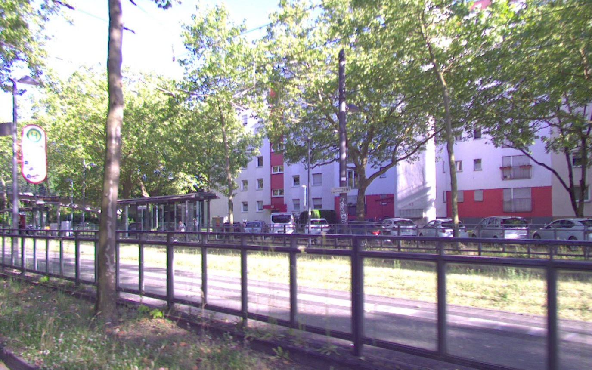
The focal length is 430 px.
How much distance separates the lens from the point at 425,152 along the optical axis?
37426 mm

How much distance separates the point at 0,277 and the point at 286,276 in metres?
6.28

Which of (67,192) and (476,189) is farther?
(67,192)

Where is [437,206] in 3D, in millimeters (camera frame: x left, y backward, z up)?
(-12602, -38019, -1883)

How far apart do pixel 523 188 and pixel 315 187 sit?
21.3m

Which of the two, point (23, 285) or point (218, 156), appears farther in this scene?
point (218, 156)

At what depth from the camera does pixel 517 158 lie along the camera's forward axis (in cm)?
3697

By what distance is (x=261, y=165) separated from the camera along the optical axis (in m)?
53.9

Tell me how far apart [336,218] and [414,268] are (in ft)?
116

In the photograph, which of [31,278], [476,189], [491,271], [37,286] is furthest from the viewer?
[476,189]

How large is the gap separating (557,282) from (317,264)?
253 inches

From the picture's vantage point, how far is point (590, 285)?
8.48 m

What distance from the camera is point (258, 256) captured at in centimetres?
1634

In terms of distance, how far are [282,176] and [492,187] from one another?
23.8 m

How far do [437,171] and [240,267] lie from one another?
30.1 meters

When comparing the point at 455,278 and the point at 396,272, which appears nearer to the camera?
the point at 455,278

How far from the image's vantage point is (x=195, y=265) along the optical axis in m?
13.3

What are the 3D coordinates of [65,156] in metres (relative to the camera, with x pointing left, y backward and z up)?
(20.99, -39.64, 2.47)

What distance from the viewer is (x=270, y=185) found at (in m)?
53.0

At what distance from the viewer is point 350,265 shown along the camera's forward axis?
512 inches

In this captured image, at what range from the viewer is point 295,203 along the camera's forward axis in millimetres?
50744

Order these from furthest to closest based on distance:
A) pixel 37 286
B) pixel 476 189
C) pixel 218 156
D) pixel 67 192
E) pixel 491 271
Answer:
pixel 67 192 > pixel 476 189 > pixel 218 156 > pixel 491 271 > pixel 37 286

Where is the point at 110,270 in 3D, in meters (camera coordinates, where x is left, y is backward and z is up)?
(4.13, -9.57, -1.86)
